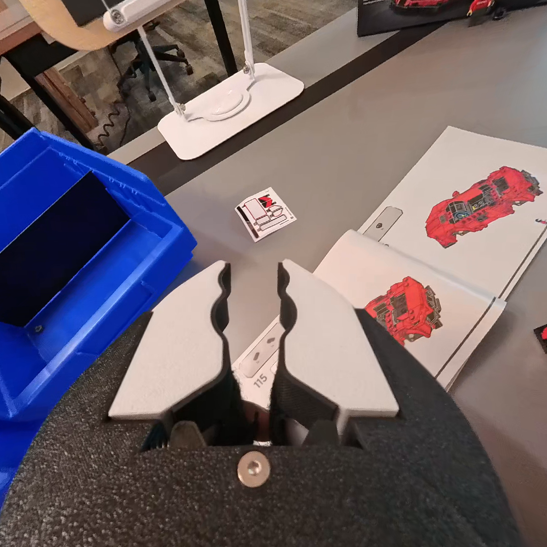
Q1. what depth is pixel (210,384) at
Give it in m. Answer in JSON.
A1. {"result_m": 0.07}

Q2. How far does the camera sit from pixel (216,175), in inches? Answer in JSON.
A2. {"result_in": 15}

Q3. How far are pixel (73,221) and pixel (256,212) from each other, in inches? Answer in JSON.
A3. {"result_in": 8}

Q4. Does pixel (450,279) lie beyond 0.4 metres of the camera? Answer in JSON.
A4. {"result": false}

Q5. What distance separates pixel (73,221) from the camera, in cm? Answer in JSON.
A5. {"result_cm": 30}

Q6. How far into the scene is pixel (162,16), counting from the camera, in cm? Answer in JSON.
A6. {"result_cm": 317}

